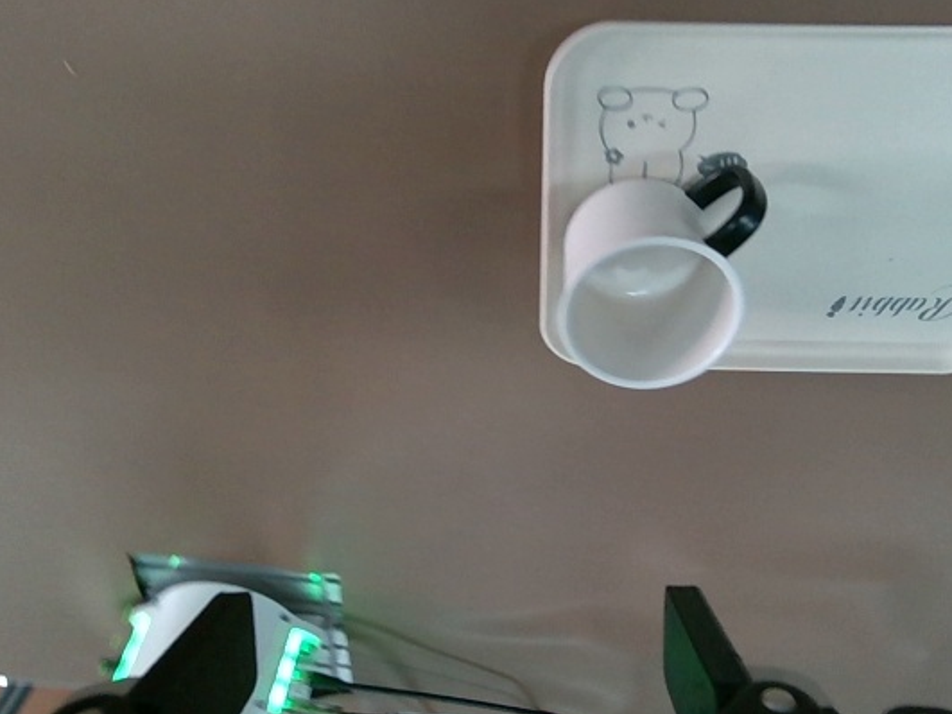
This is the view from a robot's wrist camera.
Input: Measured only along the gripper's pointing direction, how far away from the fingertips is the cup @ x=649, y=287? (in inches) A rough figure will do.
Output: 11 in
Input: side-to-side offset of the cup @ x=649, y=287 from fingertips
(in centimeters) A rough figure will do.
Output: 10 cm to the right
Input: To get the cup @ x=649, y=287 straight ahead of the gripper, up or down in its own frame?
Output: up
